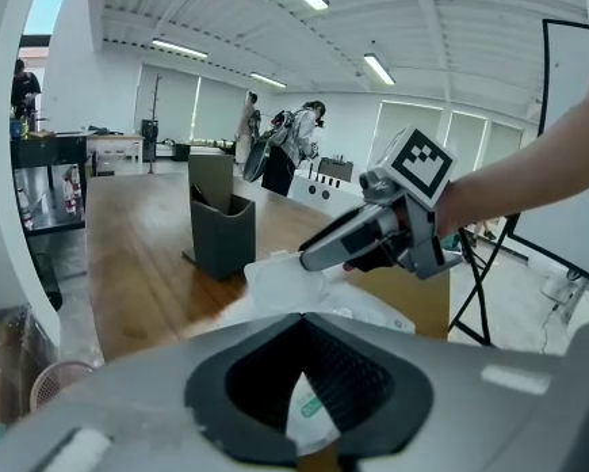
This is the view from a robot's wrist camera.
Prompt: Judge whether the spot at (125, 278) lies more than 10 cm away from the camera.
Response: Yes.

